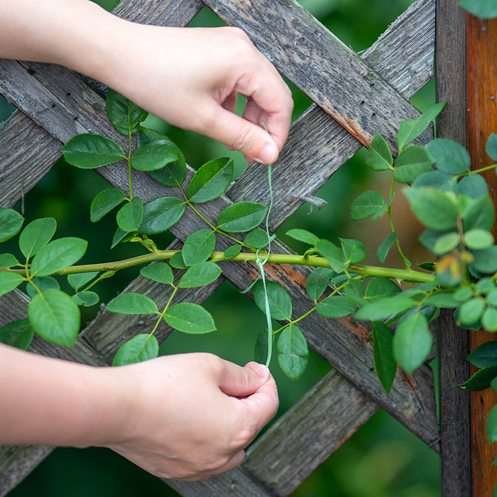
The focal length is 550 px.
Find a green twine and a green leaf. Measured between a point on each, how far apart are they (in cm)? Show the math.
Green twine: at (262, 276), depth ≈ 41.2 cm
Green leaf: at (384, 355), depth ≈ 37.5 cm
Gap across the image ≈ 9.7 cm
Depth gap = 41.2 - 37.5 = 3.7 cm
Distance = sqrt(gap across the image^2 + depth gap^2) = sqrt(9.7^2 + 3.7^2) = 10.4 cm
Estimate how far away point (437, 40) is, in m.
0.43
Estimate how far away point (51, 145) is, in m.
0.44
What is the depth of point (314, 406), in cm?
51.3
